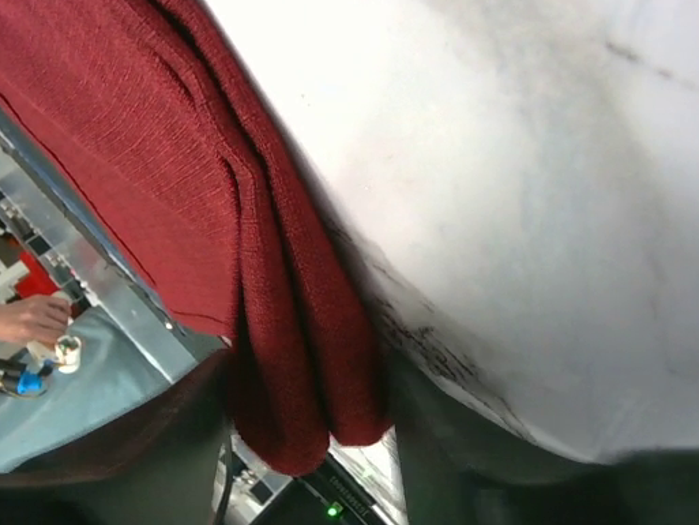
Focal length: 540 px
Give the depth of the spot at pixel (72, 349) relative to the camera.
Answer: about 0.847 m
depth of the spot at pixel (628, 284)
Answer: about 0.080 m
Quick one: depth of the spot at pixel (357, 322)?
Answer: about 0.135 m
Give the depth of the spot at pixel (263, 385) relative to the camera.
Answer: about 0.136 m
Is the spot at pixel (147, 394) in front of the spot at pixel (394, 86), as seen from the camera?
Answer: no
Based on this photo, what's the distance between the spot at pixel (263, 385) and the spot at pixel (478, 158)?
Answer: about 0.081 m
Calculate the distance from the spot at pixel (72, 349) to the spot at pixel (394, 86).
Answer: about 0.904 m
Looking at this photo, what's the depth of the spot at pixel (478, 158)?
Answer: about 0.085 m
